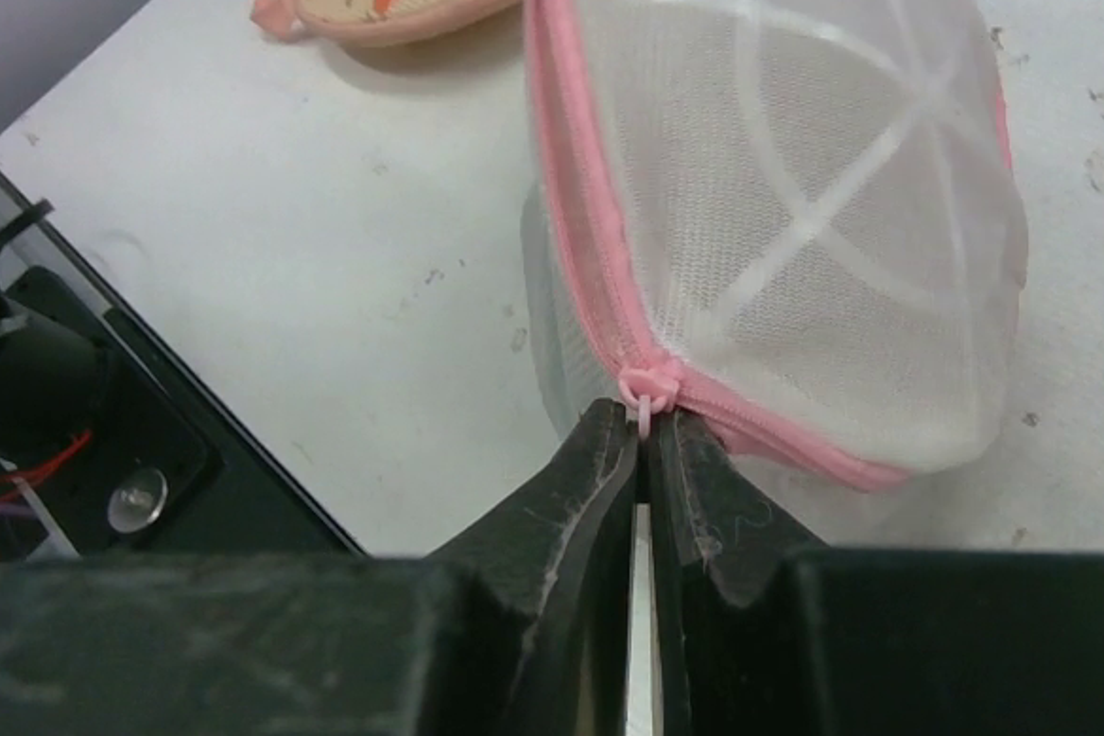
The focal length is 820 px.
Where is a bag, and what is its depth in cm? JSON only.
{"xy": [777, 216], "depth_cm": 15.8}
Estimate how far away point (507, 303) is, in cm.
37.8
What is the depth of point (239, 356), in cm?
40.4
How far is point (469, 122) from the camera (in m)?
0.438
